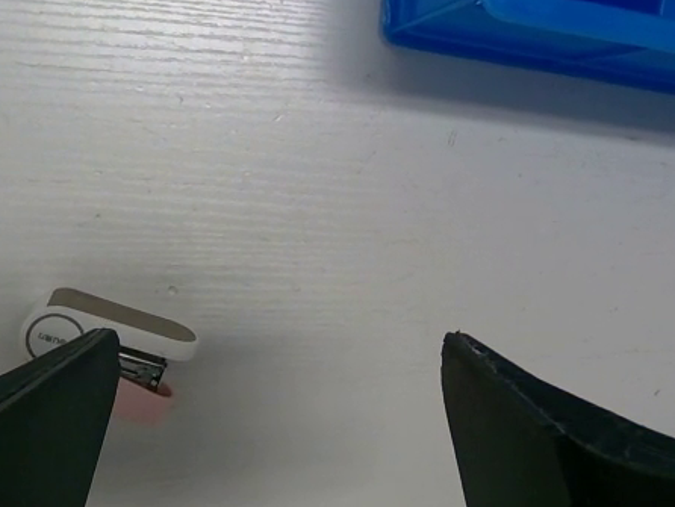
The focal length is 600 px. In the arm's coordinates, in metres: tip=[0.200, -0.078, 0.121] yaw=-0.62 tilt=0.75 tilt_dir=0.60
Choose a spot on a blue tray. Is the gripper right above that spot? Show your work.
Blue tray: at (574, 5)
Spot straight below the gripper: (209, 267)
Offset right in the image ≈ 0.104 m
Offset up in the image ≈ 0.092 m
Image right, in the arm's axes = (cos(yaw), sin(yaw)) = (cos(-0.62), sin(-0.62)) = (0.814, -0.581)
Image up, in the arm's axes = (-sin(yaw), cos(yaw)) = (0.581, 0.814)
Move = offset right × image right + offset up × image up = 0.104 × (0.814, -0.581) + 0.092 × (0.581, 0.814) = (0.138, 0.014) m
Target = tip + move = (0.200, -0.078) + (0.138, 0.014) = (0.338, -0.064) m
Distance to move = √(0.138² + 0.014²) = 0.139 m
Lined up (within 0.02 m)? 0.139 ≥ 0.02, so no
